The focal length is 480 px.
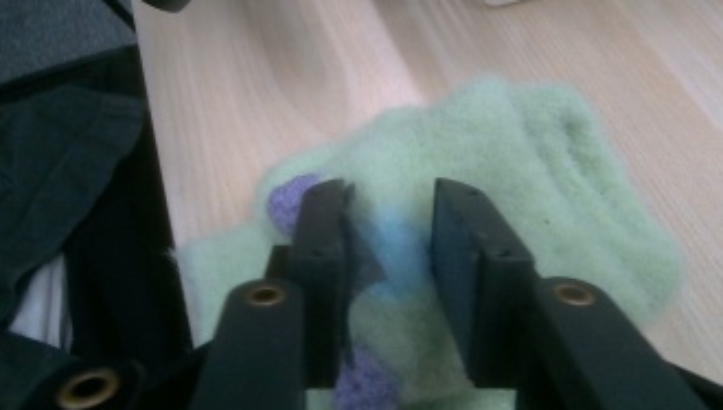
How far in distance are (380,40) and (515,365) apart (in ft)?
0.487

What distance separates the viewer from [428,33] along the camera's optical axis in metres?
0.190

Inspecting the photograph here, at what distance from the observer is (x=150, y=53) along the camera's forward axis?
7.33 inches

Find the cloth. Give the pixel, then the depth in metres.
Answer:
(494, 176), 0.093 metres

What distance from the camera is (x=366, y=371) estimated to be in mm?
91

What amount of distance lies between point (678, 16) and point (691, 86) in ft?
0.116

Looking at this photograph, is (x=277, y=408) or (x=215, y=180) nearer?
(x=277, y=408)

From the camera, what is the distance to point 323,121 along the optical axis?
173 mm

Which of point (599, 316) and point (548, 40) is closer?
point (599, 316)

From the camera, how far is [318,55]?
0.608ft

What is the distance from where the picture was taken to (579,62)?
18.3cm

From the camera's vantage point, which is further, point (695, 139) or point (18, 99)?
point (18, 99)

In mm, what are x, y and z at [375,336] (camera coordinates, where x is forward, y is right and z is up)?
(90, 3, -25)

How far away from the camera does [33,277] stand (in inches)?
9.19

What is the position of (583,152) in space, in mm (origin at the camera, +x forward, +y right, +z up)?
(152, 70, 17)

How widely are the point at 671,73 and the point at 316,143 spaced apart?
13.6 cm

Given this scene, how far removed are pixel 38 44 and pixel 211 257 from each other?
1085 millimetres

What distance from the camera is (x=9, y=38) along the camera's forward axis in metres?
0.967
